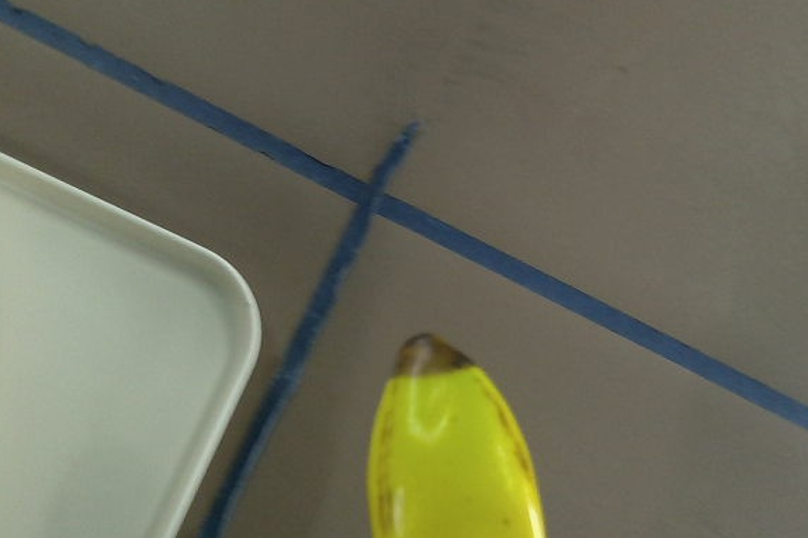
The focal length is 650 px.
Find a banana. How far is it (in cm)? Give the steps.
Position in the image: (453, 495)
Endpoints: (370, 507), (537, 489)
Size in the image = √((537 - 370)² + (507 - 489)²) = 168 px
Actual size ≈ 3.5 cm
Distance = focal length × actual size / size in the image = 650 × 3.5 / 168 = 13.5 cm
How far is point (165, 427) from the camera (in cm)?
25.8
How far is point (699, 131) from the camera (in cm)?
30.6
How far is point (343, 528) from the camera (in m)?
0.266
